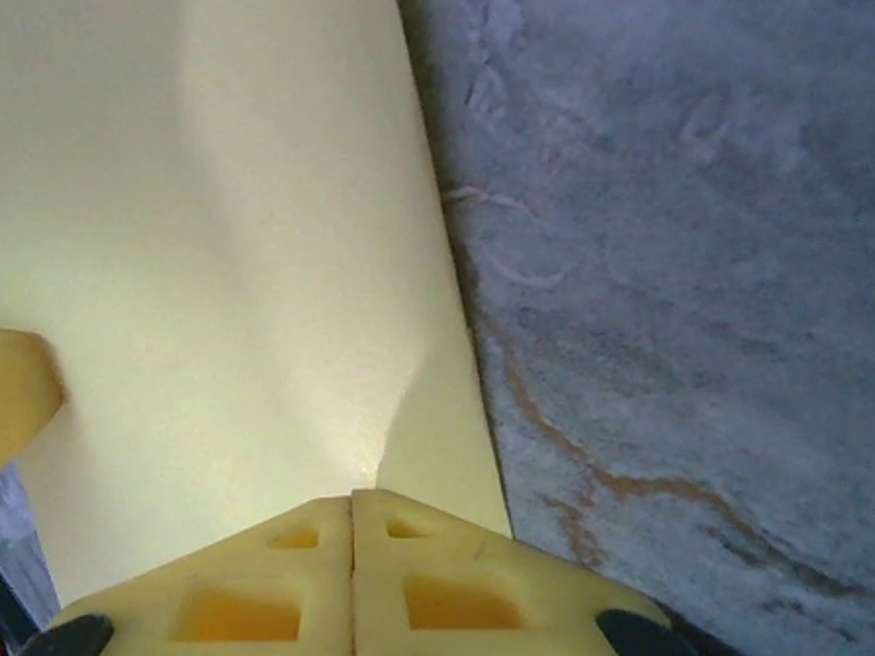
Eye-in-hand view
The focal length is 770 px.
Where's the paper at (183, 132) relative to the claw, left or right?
left
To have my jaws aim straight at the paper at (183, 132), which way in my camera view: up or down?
up
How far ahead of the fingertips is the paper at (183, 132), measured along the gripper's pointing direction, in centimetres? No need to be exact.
2
